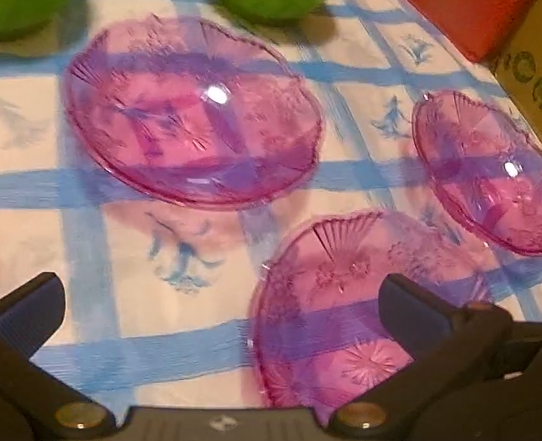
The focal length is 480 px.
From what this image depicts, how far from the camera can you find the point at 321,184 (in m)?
0.36

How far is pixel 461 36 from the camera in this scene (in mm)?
573

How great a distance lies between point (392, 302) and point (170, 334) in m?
0.16

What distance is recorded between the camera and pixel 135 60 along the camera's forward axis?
342 mm

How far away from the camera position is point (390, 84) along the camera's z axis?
464 millimetres

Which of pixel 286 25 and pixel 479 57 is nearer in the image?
pixel 286 25

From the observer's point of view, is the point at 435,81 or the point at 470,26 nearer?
the point at 435,81

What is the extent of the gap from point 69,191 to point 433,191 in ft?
0.90

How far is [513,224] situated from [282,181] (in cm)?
24.6

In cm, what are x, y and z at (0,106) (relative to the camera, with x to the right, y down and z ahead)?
(-19.1, -7.7, 29.3)

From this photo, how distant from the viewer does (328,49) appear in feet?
1.51

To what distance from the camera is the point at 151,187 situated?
0.859 feet

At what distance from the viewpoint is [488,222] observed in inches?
15.76

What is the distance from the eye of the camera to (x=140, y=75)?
1.136ft

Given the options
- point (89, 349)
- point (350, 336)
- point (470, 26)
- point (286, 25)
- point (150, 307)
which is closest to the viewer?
point (89, 349)

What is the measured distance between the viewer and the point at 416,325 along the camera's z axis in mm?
121

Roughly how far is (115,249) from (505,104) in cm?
49.6

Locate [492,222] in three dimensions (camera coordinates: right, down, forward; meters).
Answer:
(0.200, 0.006, 0.402)

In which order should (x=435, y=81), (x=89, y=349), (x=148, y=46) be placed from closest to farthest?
(x=89, y=349), (x=148, y=46), (x=435, y=81)

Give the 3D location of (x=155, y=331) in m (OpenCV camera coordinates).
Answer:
(-0.062, 0.062, 0.254)

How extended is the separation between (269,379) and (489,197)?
295 mm

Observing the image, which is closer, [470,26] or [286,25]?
[286,25]

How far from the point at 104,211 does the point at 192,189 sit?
0.06 metres
